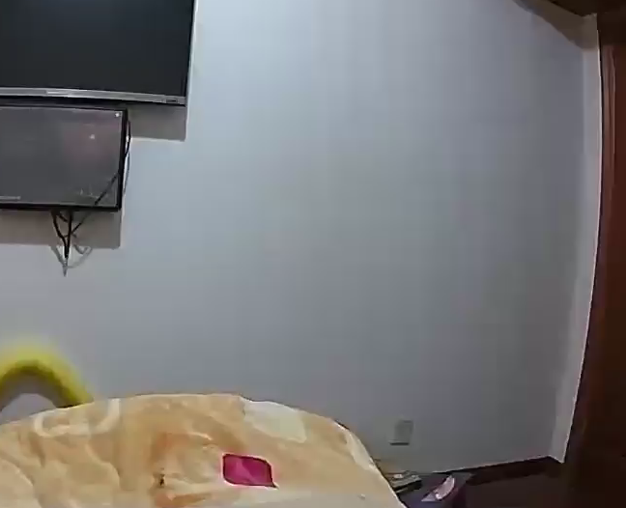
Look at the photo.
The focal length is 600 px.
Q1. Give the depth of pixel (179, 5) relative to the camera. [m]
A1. about 1.61m

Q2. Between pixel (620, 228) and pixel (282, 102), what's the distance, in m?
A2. about 1.47m

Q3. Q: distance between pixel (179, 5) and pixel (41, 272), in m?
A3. about 0.88m

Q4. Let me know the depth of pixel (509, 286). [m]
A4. about 2.25m

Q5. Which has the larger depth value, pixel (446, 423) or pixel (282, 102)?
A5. pixel (446, 423)

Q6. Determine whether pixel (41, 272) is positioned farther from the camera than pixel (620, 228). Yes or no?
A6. no

